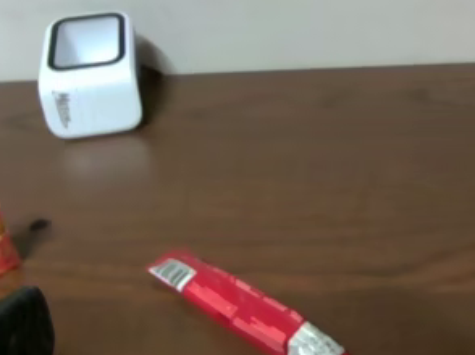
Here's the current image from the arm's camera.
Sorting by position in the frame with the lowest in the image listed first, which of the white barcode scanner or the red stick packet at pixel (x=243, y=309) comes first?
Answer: the red stick packet
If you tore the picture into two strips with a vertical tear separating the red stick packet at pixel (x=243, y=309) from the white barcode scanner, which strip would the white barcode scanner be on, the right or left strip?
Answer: left
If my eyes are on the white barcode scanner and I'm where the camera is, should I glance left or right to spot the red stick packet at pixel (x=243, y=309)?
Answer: right
